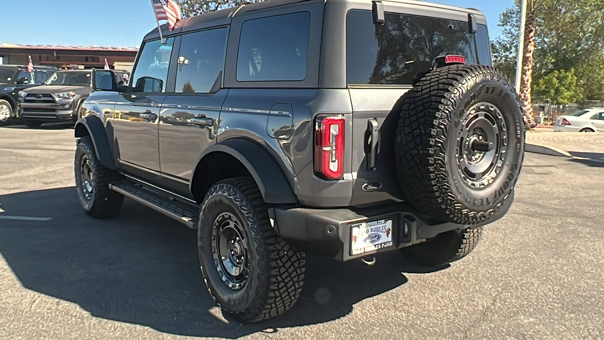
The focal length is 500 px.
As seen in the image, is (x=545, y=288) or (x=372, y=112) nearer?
(x=372, y=112)

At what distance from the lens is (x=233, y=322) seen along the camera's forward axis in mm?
3185

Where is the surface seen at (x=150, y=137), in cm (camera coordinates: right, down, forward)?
(-132, -28, 438)

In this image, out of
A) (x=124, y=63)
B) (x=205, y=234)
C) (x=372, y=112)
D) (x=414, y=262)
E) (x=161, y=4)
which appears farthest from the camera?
(x=124, y=63)

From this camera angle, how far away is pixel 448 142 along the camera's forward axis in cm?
275

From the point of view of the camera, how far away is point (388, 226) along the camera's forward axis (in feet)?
9.61

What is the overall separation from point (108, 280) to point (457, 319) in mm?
2528

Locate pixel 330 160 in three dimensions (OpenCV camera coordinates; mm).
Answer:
(157, -51, 2765)

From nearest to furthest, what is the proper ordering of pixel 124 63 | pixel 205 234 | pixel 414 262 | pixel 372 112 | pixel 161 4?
pixel 372 112 → pixel 205 234 → pixel 414 262 → pixel 161 4 → pixel 124 63

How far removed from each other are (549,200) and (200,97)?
5.15 m

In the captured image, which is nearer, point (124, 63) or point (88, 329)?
point (88, 329)

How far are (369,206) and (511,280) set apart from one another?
165 centimetres

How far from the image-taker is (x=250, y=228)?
2.98 meters

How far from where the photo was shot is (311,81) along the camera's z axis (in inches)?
114

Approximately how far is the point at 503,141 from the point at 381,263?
1.58m

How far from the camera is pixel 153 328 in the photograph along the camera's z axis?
3.07m

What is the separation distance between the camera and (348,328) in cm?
311

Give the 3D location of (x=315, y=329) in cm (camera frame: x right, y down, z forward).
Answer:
(8, 98, 310)

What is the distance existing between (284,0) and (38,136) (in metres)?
12.6

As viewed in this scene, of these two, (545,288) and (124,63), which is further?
(124,63)

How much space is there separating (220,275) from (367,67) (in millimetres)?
1639

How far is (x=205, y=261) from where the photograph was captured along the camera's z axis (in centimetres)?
339

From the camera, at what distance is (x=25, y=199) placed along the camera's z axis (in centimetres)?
645
